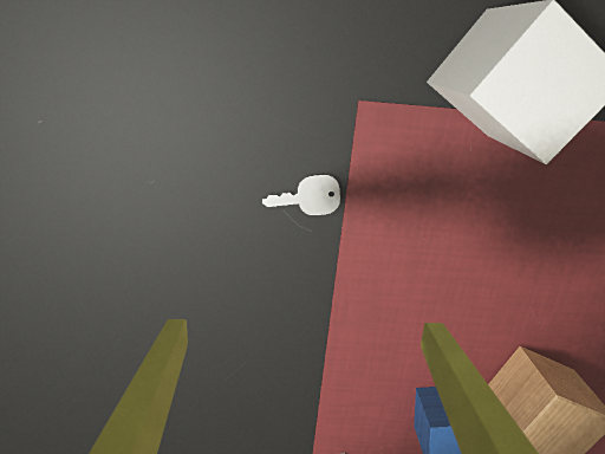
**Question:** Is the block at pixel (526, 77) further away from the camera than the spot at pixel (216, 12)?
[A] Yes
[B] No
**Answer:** [B] No

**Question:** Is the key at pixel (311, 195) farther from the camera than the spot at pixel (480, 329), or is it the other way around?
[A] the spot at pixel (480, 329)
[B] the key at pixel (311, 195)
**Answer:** [A] the spot at pixel (480, 329)

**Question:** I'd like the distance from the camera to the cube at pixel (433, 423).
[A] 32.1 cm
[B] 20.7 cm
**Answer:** [A] 32.1 cm

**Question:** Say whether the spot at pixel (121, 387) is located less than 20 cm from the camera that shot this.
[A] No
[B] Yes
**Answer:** [A] No

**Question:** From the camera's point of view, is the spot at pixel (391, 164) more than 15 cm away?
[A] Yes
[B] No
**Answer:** [A] Yes

